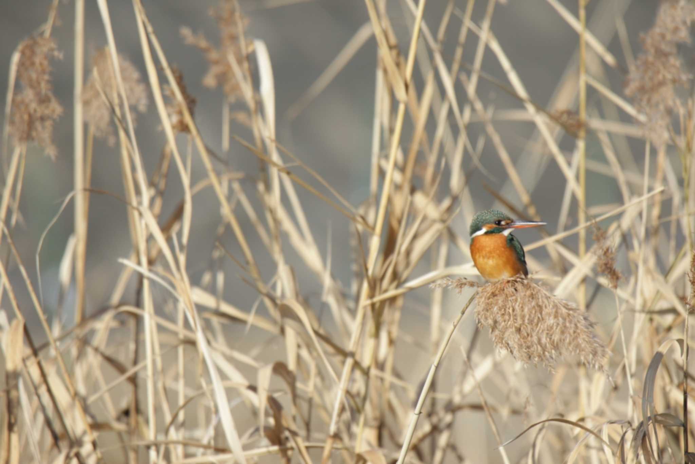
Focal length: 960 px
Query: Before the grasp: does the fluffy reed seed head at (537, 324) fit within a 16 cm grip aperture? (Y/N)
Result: Y
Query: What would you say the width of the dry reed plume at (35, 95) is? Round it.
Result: 6 cm
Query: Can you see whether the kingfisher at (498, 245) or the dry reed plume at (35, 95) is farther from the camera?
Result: The dry reed plume
